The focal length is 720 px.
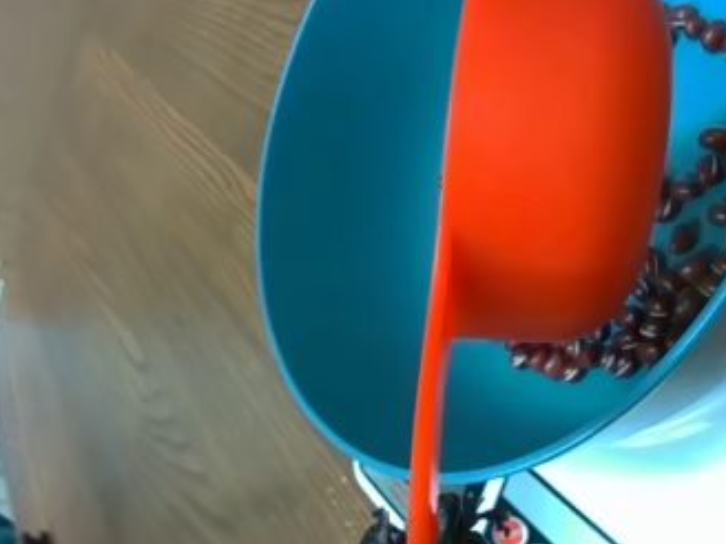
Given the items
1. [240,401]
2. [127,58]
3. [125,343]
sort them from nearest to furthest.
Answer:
1. [240,401]
2. [125,343]
3. [127,58]

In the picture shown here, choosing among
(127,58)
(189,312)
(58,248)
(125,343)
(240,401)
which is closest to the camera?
(240,401)

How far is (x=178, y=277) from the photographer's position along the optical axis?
1.714ft

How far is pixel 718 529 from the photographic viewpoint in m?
0.172

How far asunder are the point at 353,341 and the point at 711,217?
0.340 feet

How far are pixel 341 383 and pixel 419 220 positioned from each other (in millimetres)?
72

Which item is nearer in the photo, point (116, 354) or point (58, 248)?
point (116, 354)

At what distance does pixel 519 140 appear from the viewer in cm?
9.9

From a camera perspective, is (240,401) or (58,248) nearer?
(240,401)

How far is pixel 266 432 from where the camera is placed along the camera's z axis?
39.0 cm

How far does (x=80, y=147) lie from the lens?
30.61 inches

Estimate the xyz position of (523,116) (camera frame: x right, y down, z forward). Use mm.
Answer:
(22, -22, 99)

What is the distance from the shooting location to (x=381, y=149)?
0.242 meters

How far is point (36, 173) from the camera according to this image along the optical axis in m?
0.907

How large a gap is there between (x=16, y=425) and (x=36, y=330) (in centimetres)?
9.7

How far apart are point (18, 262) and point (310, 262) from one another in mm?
767

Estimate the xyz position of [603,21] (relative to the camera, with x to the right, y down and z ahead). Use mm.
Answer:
(35, -37, 103)

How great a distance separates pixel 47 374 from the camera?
0.712 m

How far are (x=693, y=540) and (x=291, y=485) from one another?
22.6 centimetres

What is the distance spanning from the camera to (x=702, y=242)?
17.1cm

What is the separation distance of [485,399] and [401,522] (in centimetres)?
9.9

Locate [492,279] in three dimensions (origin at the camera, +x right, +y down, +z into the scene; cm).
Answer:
(1.9, 0.1, 10.3)
